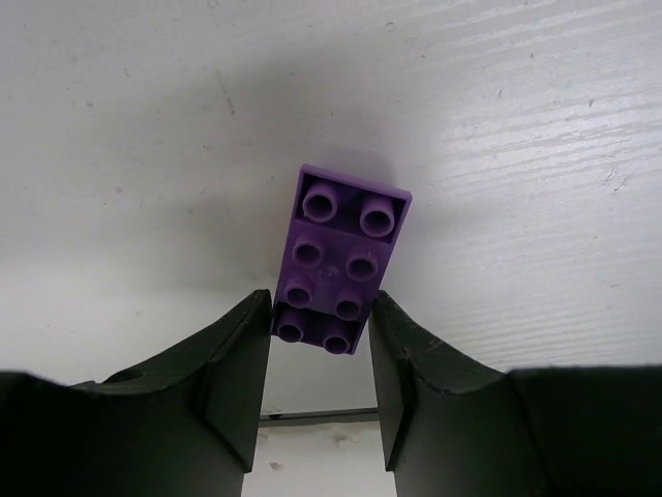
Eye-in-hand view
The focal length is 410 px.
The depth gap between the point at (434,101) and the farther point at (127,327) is 0.064 m.
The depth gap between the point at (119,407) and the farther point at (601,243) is 0.085 m.
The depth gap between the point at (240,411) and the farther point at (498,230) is 0.036 m.
